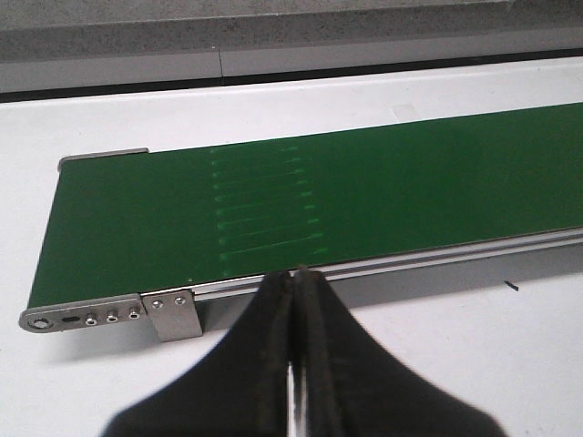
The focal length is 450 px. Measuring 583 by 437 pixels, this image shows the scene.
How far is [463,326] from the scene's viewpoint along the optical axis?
376 millimetres

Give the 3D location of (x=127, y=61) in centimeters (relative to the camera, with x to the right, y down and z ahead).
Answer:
(-21.0, -17.3, 57.0)

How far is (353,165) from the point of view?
405 mm

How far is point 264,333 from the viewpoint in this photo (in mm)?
85

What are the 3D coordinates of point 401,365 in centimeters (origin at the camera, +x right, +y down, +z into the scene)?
(1.8, 2.8, 7.4)

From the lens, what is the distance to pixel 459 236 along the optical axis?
13.80 inches

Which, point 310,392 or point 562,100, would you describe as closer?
point 310,392

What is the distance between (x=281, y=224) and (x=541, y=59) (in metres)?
0.535

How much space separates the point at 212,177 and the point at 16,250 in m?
0.203

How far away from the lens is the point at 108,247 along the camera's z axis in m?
0.342

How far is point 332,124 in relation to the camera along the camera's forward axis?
559 millimetres

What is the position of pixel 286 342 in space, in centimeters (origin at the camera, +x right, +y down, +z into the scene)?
(-0.1, 2.8, 8.7)

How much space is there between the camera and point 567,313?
38.4 cm

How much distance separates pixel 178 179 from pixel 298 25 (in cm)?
28.4

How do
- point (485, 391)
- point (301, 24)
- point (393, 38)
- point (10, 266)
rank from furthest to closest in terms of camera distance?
point (393, 38) → point (301, 24) → point (10, 266) → point (485, 391)

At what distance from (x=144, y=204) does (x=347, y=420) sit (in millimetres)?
338

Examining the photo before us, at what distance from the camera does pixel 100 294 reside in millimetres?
314

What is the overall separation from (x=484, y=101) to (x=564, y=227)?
28.2cm

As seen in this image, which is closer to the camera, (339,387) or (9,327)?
(339,387)

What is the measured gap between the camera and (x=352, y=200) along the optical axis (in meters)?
0.375

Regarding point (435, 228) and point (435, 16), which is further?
point (435, 16)

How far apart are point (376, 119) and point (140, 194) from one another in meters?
0.315

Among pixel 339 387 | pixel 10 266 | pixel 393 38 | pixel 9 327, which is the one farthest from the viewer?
pixel 393 38
